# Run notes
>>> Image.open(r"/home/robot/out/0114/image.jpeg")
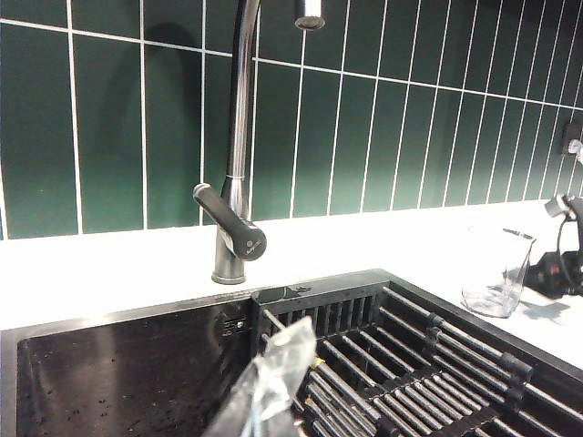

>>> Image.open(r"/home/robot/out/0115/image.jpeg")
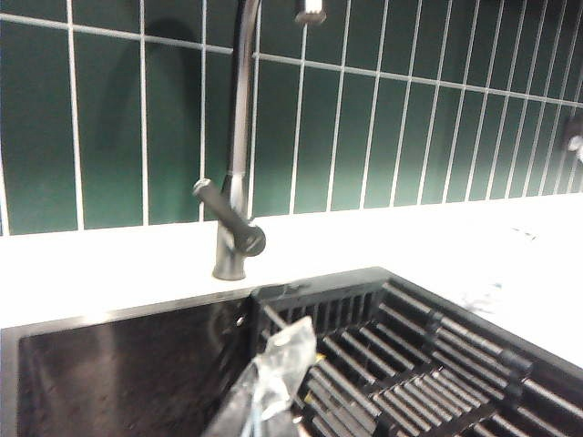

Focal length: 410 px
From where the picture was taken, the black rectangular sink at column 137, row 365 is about 45 cm away.
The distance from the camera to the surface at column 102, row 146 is 51 cm.
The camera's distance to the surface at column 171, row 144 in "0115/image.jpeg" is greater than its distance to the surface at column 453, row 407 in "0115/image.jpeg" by 10 cm.
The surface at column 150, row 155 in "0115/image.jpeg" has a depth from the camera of 54 cm.
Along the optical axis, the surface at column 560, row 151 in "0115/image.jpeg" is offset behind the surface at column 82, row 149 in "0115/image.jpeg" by 60 cm.
